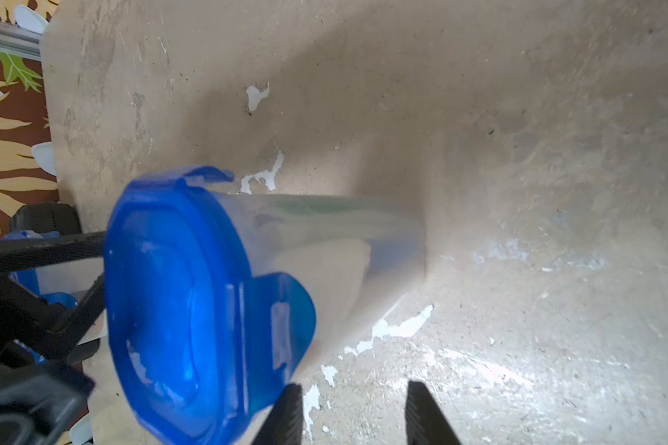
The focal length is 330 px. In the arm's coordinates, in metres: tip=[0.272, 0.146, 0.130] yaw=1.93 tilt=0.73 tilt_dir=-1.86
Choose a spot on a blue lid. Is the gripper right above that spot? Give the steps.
Blue lid: pixel (210, 331)
Spot straight below the gripper: (474, 298)
Gap right in the picture: about -0.030 m
Gap up in the picture: about 0.021 m (measured in the arm's xy plane; from this camera angle, the point appears below the landing spot)
Picture right, in the arm's axes = (cos(yaw), sin(yaw)) = (cos(1.93), sin(1.93)) = (-0.352, 0.936)
Picture up, in the arm's axes = (-sin(yaw), cos(yaw)) = (-0.936, -0.352)
Move = gap right * picture right + gap up * picture up = -0.030 * (-0.352, 0.936) + 0.021 * (-0.936, -0.352) = (-0.009, -0.035) m
Goal = tip + move = (0.272, 0.146) + (-0.009, -0.035) = (0.263, 0.111) m
Length of the move = sqrt((-0.009)^2 + (-0.035)^2) = 0.036 m
Lined up (within 0.02 m)? 0.036 >= 0.02, so no
